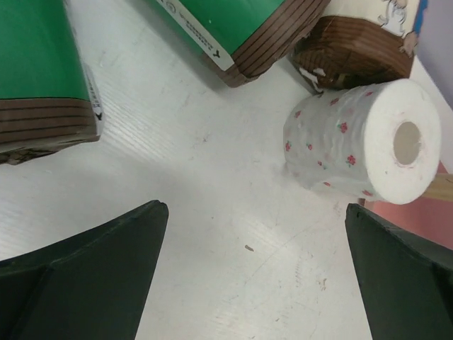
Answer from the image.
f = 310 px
Could you tell me how long the roll near (x=363, y=131) is in the real world (centimetres)? -> Probably 15.2 centimeters.
Wider than 20 centimeters? I mean the roll near (x=363, y=131). Answer yes or no. -> no
Guess how far the roll near (x=363, y=131) is from the lens. Report lengths in centimetres. -> The roll near (x=363, y=131) sits about 24.2 centimeters away.
